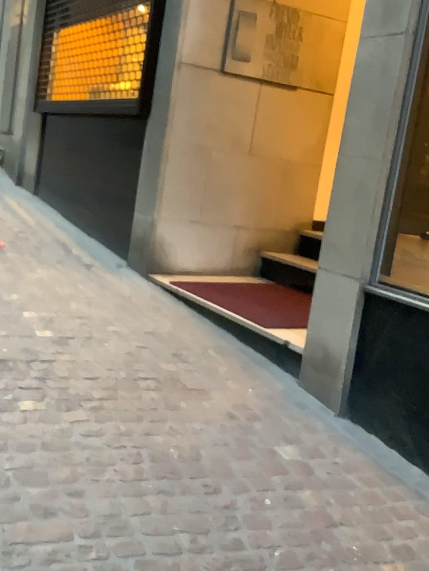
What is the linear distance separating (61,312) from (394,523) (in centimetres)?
219

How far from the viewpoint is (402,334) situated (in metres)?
3.22

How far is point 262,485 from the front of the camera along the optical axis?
8.92 feet

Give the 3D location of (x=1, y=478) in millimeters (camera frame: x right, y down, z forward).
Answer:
(-648, 587, 2466)

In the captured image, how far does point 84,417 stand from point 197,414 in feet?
1.55

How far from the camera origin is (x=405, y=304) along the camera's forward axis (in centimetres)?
317

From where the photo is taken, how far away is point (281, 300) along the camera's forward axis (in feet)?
16.0

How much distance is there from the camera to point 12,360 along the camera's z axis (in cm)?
343

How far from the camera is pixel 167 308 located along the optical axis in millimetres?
4674

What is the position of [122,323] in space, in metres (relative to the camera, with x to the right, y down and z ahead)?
(-0.48, 0.20, 4.23)

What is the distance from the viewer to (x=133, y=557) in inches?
85.7

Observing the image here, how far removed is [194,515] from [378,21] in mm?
2163

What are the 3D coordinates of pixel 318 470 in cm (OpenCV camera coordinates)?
(37, 66, 291)

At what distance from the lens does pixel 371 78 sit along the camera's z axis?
11.1 feet

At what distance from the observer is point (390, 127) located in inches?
132
